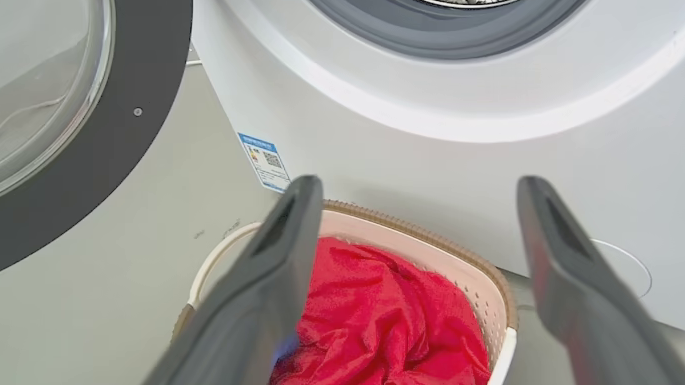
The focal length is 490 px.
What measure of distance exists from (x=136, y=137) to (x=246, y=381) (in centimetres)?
47.9

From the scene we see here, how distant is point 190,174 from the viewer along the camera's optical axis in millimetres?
912

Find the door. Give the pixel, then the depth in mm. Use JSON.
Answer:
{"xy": [149, 67], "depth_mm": 486}

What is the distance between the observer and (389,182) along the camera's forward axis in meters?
0.59

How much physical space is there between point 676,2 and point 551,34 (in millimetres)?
91

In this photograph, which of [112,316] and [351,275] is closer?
[351,275]

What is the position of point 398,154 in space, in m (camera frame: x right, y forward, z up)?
(0.061, 0.541, 0.043)

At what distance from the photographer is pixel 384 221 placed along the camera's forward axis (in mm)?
544

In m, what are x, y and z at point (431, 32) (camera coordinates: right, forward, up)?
(0.079, 0.428, 0.144)

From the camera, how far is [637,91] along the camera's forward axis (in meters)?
0.34

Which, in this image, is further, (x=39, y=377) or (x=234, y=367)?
(x=39, y=377)

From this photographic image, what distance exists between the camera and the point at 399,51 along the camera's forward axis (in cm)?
46.2

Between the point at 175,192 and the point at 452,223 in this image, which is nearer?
the point at 452,223

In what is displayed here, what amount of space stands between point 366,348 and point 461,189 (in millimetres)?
191

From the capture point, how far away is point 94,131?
1.569 feet

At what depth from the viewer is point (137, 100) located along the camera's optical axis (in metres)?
0.49

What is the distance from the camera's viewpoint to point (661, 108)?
1.089 feet

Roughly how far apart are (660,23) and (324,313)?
0.42 metres
